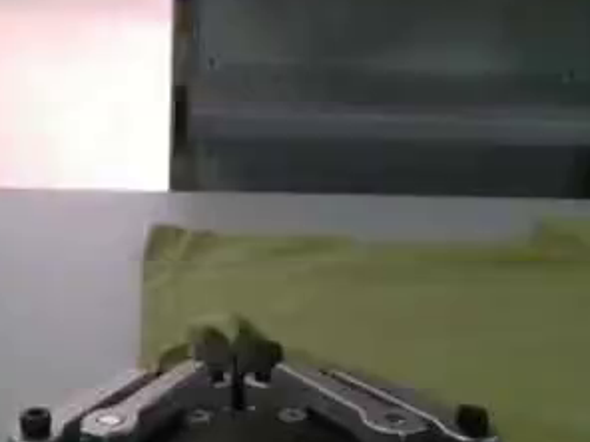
Say the depth of pixel [232, 162]. A rough figure will do.
144cm.

how much farther is pixel [16, 72] compared to the shirt at [511, 333]
A rough figure will do.
114cm.

In terms of depth, which comes first from the camera: pixel [40, 164] or pixel [142, 347]?
Pixel [142, 347].

Order pixel [8, 223] and pixel [501, 397] by distance to the camera: which is closest?
Pixel [501, 397].

Is pixel [505, 373] at less than 16cm from the camera? Write 1 for yes and 0 for no.
0

How far are pixel [505, 373] and the shirt at [511, 333] from each other? A rough figure will do.
4cm.

